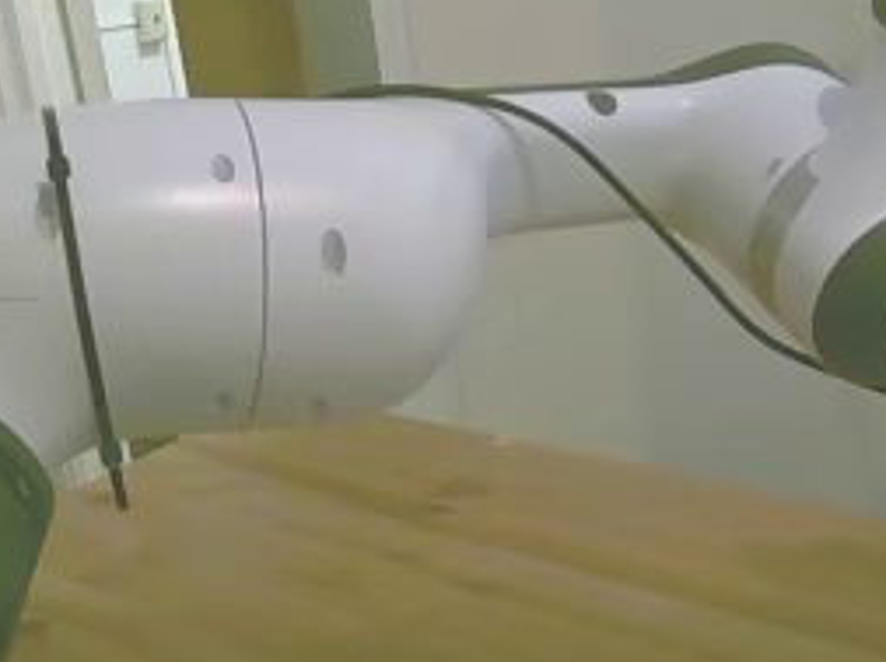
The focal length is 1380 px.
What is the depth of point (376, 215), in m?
0.427
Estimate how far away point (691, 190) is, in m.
0.597
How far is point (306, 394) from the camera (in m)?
0.432
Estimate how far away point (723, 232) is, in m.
0.577
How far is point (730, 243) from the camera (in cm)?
57.3
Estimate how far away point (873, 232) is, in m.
0.506
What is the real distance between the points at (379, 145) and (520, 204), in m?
0.131
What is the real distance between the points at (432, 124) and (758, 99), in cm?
17.1
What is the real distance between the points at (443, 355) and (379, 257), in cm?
5.0
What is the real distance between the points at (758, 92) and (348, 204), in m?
0.236
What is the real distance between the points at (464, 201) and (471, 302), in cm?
3.5
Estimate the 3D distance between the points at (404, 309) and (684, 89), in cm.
22.4
